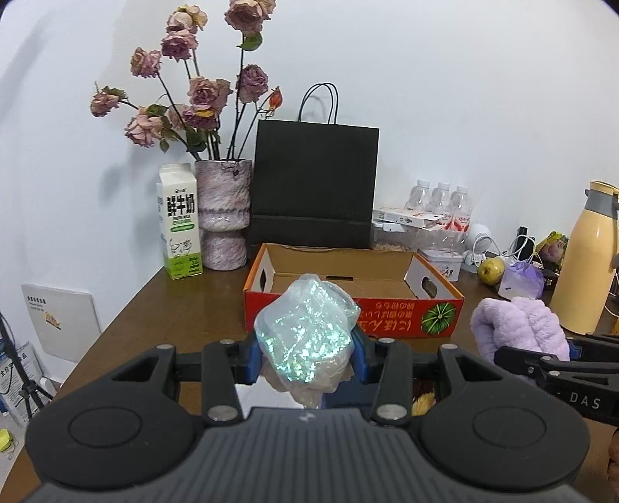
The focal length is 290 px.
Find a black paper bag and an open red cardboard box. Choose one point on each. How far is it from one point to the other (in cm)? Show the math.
Black paper bag: at (315, 186), depth ≈ 57.7 cm
Open red cardboard box: at (390, 317), depth ≈ 39.4 cm
Gap across the image ≈ 25.2 cm
Depth gap = 57.7 - 39.4 = 18.3 cm
Total distance = √(gap across the image² + depth gap²) = √(25.2² + 18.3²) = 31.1 cm
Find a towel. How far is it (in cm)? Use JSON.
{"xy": [518, 329], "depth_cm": 16.4}
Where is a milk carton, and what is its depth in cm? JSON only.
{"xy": [179, 228], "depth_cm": 53.4}
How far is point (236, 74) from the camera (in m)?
0.581
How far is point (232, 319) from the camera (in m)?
0.439
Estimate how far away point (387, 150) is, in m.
0.665
